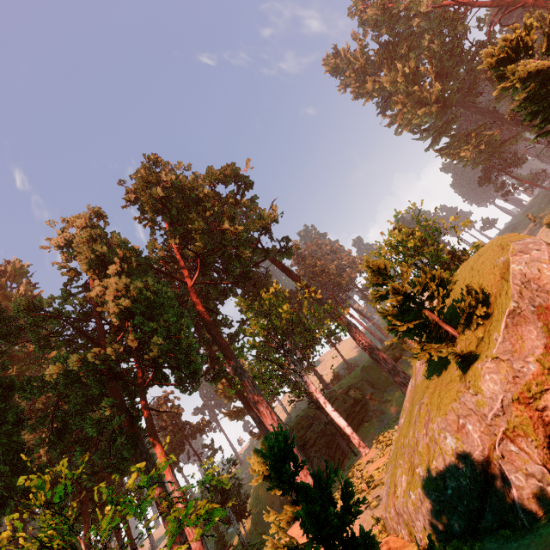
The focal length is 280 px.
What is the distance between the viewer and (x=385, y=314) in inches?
355

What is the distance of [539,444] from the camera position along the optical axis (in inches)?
216

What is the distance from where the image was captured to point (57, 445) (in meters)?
20.3

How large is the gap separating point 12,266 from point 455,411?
7934 cm

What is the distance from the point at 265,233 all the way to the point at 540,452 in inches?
1198

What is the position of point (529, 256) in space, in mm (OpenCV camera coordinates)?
(6888, -499, 7434)

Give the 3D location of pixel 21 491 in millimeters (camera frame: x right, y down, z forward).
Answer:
(-14277, 12200, 15461)

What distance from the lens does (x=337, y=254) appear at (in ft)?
253

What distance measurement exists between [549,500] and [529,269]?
16.5 ft

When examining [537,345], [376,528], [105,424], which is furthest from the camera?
[105,424]

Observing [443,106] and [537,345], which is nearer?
[537,345]

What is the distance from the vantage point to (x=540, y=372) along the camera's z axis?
5715 mm

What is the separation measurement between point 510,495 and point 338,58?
88.4 meters

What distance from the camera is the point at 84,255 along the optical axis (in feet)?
75.9

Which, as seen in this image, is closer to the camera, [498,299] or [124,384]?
[498,299]

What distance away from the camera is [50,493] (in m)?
4.88

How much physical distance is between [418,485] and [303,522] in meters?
5.45

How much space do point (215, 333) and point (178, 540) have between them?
12366 millimetres

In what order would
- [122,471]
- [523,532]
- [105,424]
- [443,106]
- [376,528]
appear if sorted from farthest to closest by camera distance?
[443,106] > [122,471] > [105,424] > [376,528] > [523,532]

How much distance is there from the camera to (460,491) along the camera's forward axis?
20.0 ft

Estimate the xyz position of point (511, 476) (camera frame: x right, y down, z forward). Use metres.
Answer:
(4.65, 3.96, 5.41)

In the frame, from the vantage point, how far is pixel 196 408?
7919cm

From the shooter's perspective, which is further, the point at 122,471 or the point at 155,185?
the point at 155,185
